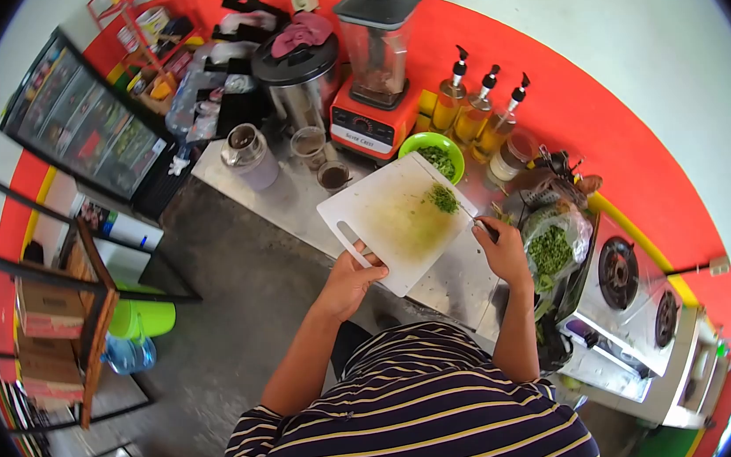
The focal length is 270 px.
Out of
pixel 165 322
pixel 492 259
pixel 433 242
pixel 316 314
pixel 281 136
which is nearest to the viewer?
pixel 316 314

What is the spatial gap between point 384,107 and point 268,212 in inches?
16.22

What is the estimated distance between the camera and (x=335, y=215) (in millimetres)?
458

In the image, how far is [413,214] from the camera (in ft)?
1.66

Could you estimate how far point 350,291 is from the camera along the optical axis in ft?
1.31

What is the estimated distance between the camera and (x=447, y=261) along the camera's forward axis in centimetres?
74.1

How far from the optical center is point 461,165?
0.66 meters

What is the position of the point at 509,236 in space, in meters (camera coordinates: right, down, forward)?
(0.246, 0.014, 0.415)

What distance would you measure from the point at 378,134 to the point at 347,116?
8.8 cm

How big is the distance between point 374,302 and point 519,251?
3.483 feet

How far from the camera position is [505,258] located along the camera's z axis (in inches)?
16.28

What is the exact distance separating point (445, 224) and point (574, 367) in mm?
622

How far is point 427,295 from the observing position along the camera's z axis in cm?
63.5

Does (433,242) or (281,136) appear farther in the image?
(281,136)

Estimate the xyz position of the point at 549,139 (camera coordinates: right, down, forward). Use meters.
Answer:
(0.477, -0.231, 0.551)

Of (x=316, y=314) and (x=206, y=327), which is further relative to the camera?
(x=206, y=327)

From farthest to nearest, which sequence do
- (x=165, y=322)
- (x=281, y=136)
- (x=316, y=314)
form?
(x=165, y=322), (x=281, y=136), (x=316, y=314)

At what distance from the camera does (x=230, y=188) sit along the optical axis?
730mm

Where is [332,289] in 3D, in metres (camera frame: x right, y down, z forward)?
(-0.049, 0.092, 0.398)

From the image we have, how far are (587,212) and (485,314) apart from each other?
1.546 feet

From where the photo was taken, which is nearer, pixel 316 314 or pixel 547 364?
pixel 316 314

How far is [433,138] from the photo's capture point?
651 millimetres

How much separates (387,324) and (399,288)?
108.1 centimetres
